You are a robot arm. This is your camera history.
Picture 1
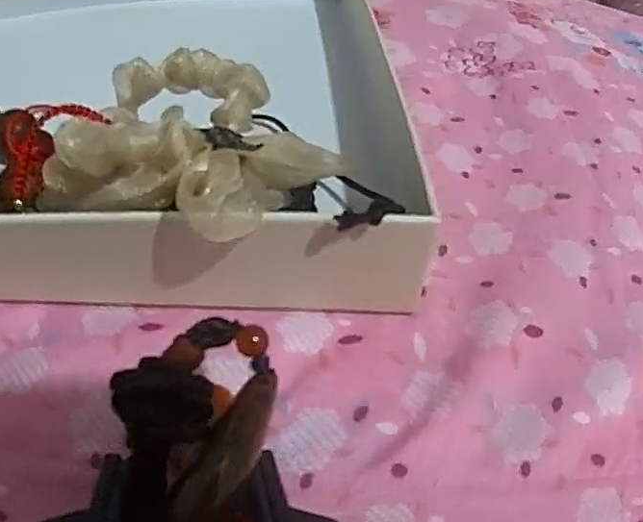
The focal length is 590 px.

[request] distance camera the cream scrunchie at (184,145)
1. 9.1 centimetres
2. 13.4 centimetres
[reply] 2. 13.4 centimetres
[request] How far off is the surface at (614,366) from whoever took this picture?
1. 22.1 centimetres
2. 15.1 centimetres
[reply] 2. 15.1 centimetres
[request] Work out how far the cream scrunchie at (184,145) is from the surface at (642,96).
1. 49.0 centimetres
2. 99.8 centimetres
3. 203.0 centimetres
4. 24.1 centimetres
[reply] 4. 24.1 centimetres
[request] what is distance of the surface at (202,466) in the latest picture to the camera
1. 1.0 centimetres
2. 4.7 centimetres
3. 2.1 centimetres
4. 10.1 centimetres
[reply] 4. 10.1 centimetres
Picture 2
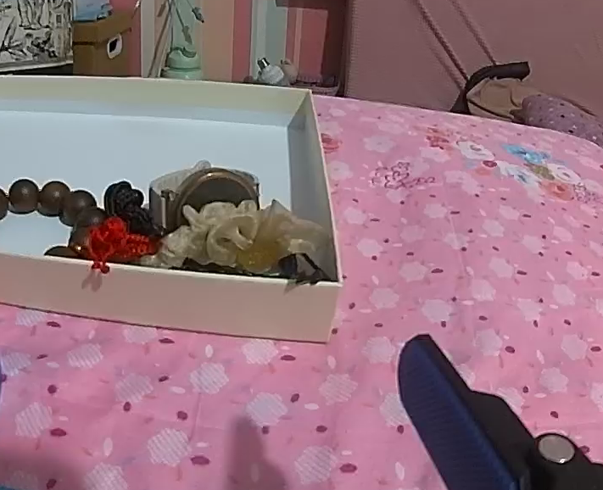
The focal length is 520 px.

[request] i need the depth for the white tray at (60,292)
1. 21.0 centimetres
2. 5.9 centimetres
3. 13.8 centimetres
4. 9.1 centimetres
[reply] 1. 21.0 centimetres
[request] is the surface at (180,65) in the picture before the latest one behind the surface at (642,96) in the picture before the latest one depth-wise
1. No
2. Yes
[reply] 1. No
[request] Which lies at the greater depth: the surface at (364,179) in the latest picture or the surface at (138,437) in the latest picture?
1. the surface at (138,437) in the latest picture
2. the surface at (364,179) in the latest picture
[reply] 2. the surface at (364,179) in the latest picture
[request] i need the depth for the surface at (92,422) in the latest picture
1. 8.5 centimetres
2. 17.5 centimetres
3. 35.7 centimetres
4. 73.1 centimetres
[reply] 2. 17.5 centimetres
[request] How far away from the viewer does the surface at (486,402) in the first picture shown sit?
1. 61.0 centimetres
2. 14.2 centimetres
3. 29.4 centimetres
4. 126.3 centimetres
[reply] 2. 14.2 centimetres
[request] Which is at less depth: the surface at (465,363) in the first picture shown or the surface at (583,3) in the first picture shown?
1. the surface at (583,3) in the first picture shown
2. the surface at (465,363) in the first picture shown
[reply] 2. the surface at (465,363) in the first picture shown
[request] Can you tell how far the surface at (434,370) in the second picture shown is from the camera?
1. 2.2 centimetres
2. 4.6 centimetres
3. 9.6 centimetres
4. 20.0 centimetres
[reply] 3. 9.6 centimetres
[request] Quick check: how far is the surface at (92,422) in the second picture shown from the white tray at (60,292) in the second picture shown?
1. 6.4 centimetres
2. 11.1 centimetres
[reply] 1. 6.4 centimetres
